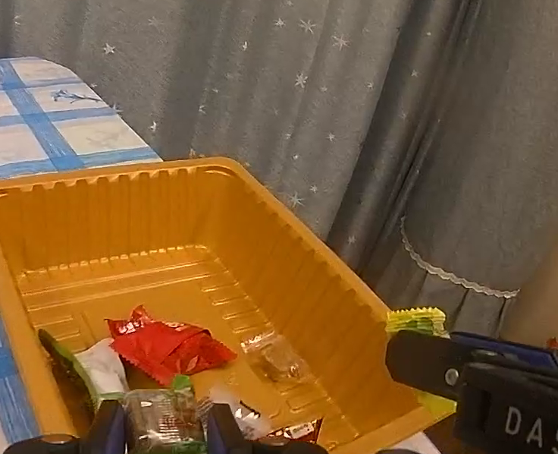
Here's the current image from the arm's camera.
Between the surface at (x=321, y=124) and the surface at (x=248, y=301), the one that comes first in depth is the surface at (x=248, y=301).
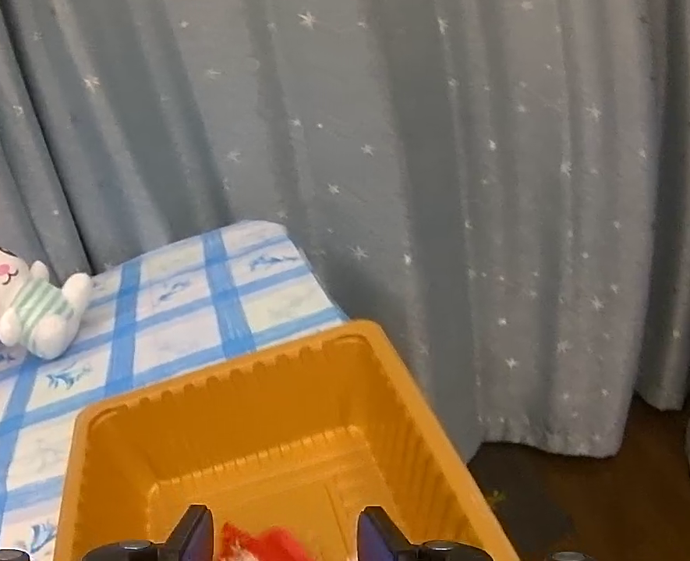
Between the surface at (x=536, y=478) and the surface at (x=78, y=321), the one that comes first in depth is the surface at (x=78, y=321).
